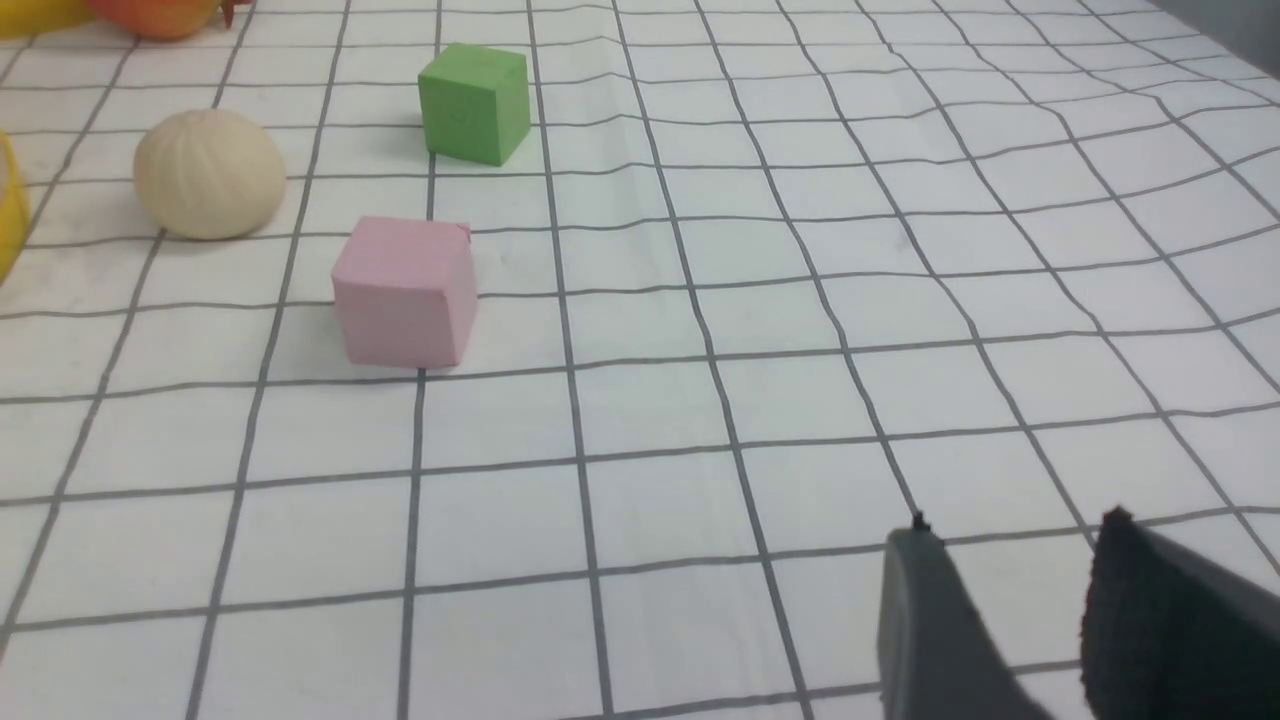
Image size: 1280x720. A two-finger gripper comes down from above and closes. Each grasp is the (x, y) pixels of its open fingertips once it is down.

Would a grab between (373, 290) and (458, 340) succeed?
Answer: No

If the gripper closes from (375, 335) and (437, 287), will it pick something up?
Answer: No

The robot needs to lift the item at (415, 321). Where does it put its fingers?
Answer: [[325, 308], [502, 320]]

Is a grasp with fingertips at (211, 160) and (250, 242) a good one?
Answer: Yes

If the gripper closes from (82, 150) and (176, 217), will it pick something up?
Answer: No

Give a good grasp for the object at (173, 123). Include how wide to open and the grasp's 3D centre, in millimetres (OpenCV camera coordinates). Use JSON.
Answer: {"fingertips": [[127, 252], [315, 160]], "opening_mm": 82, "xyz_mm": [-163, -66, 345]}

